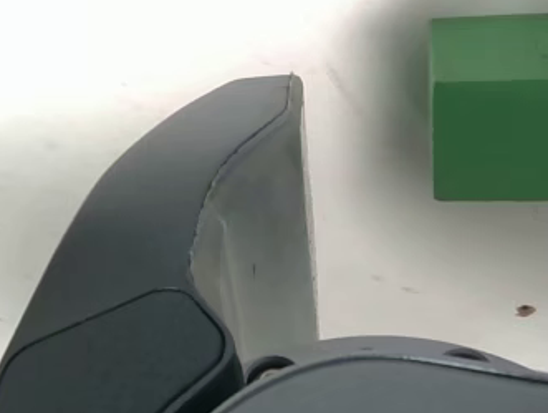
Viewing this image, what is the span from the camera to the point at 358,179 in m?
0.239

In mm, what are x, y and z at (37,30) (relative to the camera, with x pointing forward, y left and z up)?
(220, 82, 61)

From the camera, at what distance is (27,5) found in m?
0.214

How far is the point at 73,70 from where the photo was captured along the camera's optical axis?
0.747 feet

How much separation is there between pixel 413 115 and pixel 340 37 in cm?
3.8

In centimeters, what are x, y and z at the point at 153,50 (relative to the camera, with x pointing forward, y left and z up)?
(21.7, 4.1, 5.3)

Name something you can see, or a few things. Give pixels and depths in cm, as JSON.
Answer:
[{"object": "green cube", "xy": [509, 105], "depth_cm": 16.4}]

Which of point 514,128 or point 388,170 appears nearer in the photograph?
point 514,128

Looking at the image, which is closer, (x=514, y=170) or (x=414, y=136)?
(x=514, y=170)

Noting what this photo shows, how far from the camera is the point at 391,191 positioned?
9.44 inches

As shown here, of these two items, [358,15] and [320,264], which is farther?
[320,264]

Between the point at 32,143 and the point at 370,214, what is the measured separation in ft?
0.440

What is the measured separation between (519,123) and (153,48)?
12.1 centimetres

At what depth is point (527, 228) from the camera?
241 mm

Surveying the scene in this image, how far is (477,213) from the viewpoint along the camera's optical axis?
0.240 m

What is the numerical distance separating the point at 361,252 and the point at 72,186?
120mm

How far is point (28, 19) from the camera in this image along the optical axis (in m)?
0.217

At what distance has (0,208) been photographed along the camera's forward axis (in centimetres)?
28.1
